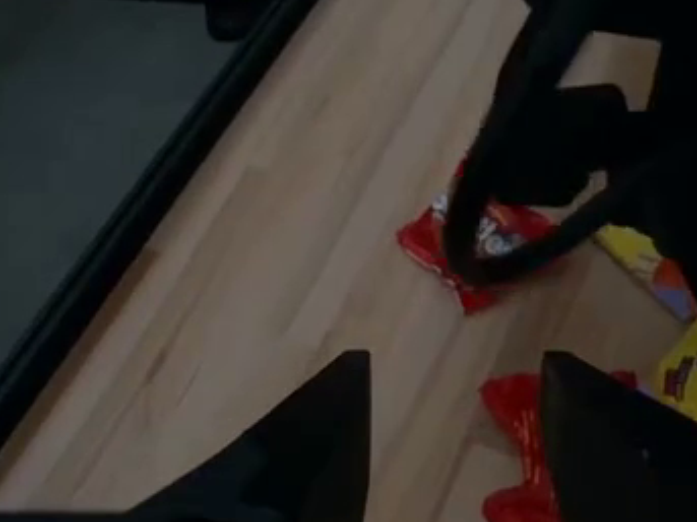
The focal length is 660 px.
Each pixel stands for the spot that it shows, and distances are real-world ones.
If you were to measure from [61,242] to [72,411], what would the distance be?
159.3 cm

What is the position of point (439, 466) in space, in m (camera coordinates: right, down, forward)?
(0.042, 0.093, 0.293)

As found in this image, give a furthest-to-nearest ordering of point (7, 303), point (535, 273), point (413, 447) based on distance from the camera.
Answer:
point (7, 303)
point (535, 273)
point (413, 447)

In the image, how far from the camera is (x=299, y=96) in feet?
1.55

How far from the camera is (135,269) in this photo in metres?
0.43

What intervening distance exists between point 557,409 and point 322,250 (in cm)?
29.9

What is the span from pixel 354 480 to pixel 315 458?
2.0 cm

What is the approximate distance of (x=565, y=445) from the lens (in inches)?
3.54

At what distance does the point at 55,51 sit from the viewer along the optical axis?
8.073 ft

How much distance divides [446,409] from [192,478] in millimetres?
254

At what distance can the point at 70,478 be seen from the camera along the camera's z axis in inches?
14.14

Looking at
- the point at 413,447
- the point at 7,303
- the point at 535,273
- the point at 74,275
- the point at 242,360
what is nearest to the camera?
the point at 413,447

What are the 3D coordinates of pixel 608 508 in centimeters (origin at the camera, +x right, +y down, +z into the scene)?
(3.2, 3.0, 7.7)

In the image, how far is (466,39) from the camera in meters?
0.45

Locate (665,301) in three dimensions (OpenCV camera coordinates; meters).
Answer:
(0.148, 0.019, 0.295)

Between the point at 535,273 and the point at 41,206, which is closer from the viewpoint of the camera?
the point at 535,273

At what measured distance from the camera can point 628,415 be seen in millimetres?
78

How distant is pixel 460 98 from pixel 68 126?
200.1cm

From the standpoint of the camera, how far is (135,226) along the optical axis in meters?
0.44

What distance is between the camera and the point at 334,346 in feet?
1.14

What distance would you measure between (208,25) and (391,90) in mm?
1934

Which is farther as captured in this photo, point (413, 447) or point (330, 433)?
point (413, 447)

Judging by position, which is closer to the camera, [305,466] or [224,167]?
[305,466]
